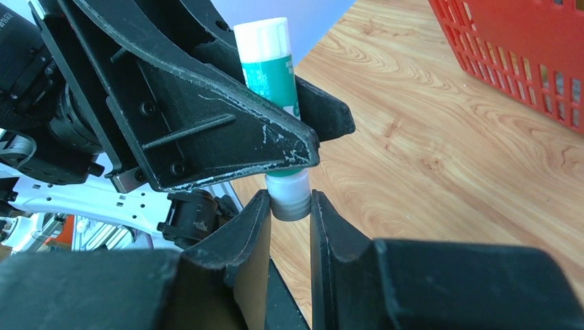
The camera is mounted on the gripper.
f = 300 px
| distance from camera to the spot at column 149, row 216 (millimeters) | 419 |
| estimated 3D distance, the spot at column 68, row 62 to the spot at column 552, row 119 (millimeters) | 459 |
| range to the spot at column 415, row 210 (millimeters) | 388 |
